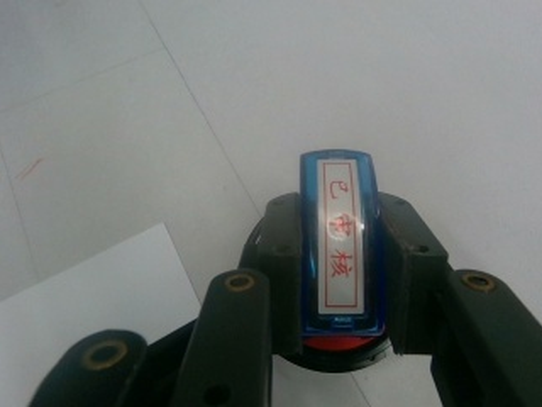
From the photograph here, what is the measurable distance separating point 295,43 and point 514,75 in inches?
4.67

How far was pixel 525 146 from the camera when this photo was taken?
0.167 m

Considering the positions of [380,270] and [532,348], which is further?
[380,270]

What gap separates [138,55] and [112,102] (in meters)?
0.032

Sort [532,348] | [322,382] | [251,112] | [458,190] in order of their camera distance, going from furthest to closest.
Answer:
[251,112], [458,190], [322,382], [532,348]

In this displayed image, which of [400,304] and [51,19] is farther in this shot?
[51,19]

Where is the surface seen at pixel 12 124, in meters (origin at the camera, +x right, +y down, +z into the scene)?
(-0.125, -0.038, 0.189)

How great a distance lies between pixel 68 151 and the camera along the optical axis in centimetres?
18.1

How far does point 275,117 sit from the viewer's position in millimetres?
182

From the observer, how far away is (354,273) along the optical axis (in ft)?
0.271

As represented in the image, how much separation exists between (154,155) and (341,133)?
0.292ft

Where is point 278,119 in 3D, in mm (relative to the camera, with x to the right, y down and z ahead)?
(4, -41, 181)

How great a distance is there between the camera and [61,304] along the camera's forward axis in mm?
153

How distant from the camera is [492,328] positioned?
55 millimetres

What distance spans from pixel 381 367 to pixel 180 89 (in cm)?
15.9

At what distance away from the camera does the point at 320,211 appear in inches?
3.44

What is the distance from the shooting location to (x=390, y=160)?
0.169 meters

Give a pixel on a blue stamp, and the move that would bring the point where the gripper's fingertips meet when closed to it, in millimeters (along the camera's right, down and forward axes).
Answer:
[342, 246], offset (-2, 4, -27)
